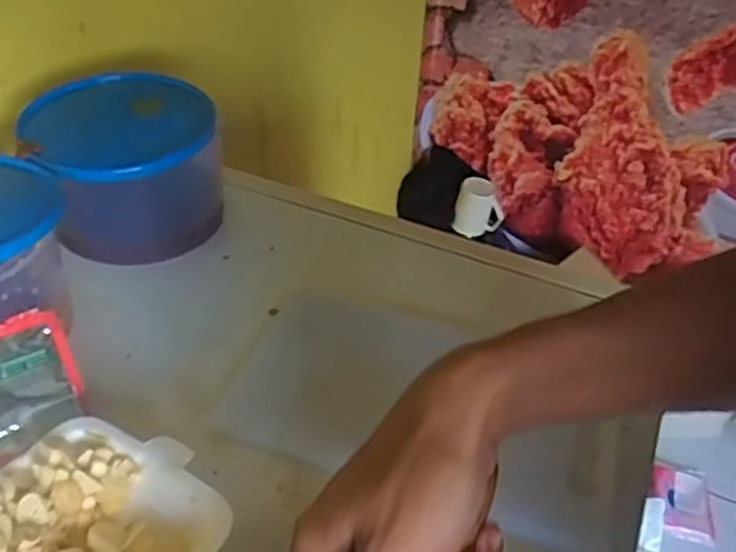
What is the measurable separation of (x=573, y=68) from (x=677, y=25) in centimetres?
19.6

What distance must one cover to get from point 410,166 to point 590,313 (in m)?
1.306

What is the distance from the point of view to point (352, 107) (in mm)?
1355

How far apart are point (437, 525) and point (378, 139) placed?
1248 mm

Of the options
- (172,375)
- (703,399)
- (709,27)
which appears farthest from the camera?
(709,27)

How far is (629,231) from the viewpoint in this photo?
161.4cm

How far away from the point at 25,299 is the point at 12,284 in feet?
0.049

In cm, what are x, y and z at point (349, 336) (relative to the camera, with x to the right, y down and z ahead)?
(-1.3, 4.3, 51.3)

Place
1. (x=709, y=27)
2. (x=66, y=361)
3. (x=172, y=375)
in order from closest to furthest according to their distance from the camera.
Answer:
(x=66, y=361) < (x=172, y=375) < (x=709, y=27)

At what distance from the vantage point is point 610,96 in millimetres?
1471

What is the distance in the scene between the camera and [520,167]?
5.373 feet

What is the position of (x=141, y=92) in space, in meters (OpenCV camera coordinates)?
(-0.180, -0.146, 0.570)

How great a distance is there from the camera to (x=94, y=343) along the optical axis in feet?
1.629

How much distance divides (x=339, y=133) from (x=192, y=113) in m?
0.831

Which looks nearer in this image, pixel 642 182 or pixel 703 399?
pixel 703 399

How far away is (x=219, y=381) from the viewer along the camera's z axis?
1.614ft

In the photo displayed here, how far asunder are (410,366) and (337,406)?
59mm

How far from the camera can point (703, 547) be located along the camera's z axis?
57.43 inches

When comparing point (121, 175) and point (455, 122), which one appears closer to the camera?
point (121, 175)

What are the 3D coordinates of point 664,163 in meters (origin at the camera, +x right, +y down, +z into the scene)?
(0.590, -0.223, 1.491)

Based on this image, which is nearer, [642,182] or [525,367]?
[525,367]

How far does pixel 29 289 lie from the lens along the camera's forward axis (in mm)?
444

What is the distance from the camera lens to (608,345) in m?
0.316
